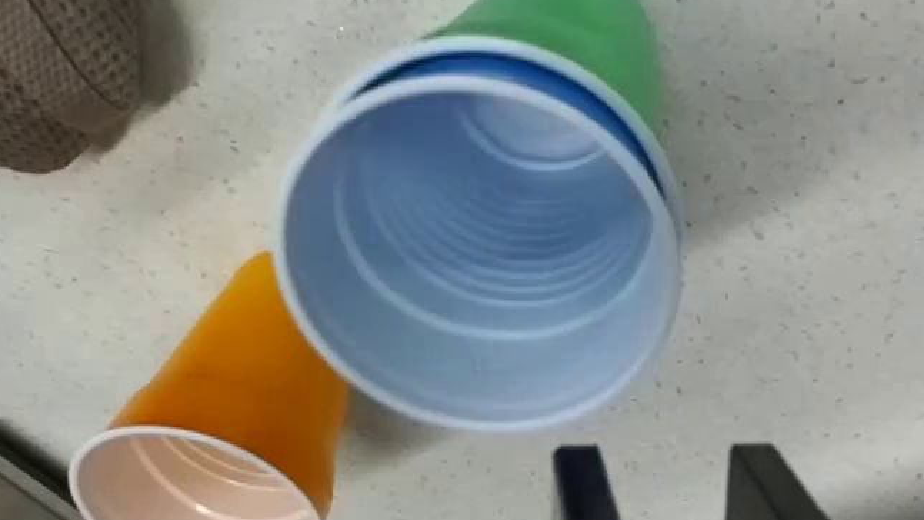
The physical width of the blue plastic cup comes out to 10cm.
